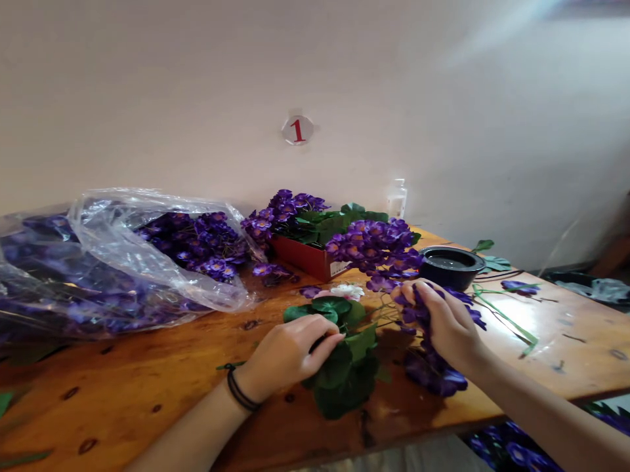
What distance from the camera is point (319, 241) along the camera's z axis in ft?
1.645

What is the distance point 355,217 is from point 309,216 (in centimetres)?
14.7

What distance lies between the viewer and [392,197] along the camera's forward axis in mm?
815

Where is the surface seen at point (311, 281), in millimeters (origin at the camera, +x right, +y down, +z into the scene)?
(-10, 147, 498)

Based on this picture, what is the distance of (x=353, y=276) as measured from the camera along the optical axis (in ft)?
1.709

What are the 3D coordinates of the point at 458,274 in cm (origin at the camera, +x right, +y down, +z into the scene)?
(28.2, 10.2, 44.1)

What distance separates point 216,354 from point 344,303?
0.232m

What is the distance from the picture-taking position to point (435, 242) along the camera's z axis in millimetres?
673

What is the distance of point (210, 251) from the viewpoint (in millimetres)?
562

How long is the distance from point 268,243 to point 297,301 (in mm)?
253

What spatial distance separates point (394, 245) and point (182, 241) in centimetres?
54.8

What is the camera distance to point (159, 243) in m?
0.523

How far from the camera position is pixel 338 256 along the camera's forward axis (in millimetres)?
397

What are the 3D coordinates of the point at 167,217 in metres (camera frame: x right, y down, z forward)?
(-0.410, -0.068, 0.535)

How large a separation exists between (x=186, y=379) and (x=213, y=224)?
0.472 m

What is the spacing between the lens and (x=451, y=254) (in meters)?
0.489

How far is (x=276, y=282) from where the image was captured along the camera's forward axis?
1.622 feet

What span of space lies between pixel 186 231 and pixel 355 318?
51.4cm
